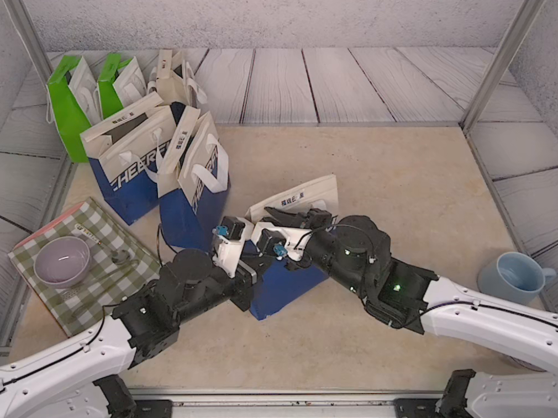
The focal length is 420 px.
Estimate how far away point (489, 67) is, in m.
1.11
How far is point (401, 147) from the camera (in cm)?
119.3
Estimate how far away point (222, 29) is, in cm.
104.2
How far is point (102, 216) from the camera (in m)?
1.02
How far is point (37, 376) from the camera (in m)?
0.47
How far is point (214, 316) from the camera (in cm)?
87.7
